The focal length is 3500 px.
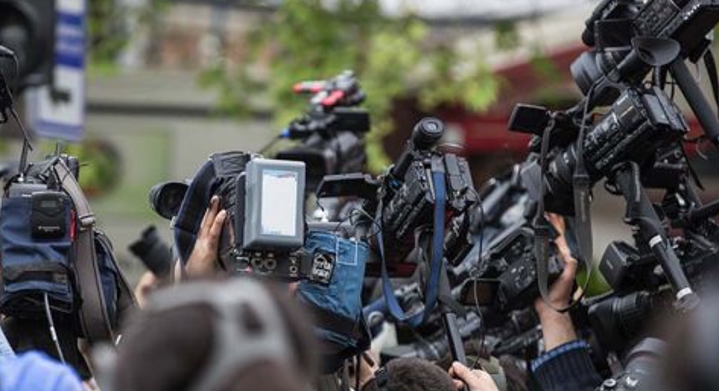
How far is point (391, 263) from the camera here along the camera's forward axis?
11450 millimetres

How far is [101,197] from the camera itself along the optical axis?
32371mm

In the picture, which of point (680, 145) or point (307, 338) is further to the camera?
point (680, 145)

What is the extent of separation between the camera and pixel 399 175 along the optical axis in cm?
1130

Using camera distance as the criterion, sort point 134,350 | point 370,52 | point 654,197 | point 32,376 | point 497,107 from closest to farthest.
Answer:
point 134,350, point 32,376, point 654,197, point 370,52, point 497,107

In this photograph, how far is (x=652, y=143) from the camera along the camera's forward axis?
10.3 m

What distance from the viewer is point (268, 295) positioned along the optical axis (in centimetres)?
490

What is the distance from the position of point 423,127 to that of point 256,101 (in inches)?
735

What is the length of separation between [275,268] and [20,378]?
378cm

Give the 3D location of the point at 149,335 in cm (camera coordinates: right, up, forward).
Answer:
(-29, -19, 475)

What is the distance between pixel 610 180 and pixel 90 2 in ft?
59.1

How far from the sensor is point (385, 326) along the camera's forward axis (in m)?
15.0

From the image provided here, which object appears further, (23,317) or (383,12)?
(383,12)

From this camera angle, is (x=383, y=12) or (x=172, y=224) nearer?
(x=172, y=224)

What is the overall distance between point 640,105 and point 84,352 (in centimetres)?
188

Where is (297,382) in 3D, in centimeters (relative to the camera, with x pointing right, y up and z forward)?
(-9, -26, 482)

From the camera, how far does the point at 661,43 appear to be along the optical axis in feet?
34.4

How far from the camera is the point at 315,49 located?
25.6 meters

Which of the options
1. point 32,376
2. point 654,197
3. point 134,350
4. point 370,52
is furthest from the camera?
point 370,52

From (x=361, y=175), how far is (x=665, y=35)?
4.38 feet

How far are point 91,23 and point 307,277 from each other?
18519 millimetres

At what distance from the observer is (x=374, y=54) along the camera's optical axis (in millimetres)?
25328

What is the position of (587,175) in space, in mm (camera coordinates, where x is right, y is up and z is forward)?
(709, 62, 10888)
